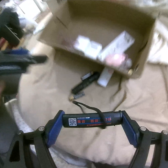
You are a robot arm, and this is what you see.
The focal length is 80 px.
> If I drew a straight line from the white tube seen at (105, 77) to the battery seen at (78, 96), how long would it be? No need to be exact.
90 millimetres
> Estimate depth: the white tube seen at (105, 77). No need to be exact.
217 millimetres
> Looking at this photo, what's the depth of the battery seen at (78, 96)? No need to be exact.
228 millimetres
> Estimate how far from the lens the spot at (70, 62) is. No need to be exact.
263 millimetres
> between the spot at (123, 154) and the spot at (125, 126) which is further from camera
The spot at (123, 154)
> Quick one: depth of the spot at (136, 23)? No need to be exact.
175 millimetres
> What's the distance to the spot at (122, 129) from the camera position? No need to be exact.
177 millimetres
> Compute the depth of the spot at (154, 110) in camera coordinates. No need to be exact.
173 millimetres
